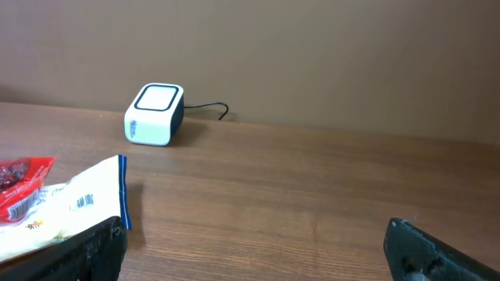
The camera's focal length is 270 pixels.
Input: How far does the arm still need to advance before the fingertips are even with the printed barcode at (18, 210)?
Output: About 14 centimeters
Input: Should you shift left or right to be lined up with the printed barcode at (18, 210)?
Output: Left
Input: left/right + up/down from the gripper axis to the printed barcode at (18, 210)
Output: 25 centimeters to the left, then 12 centimeters down
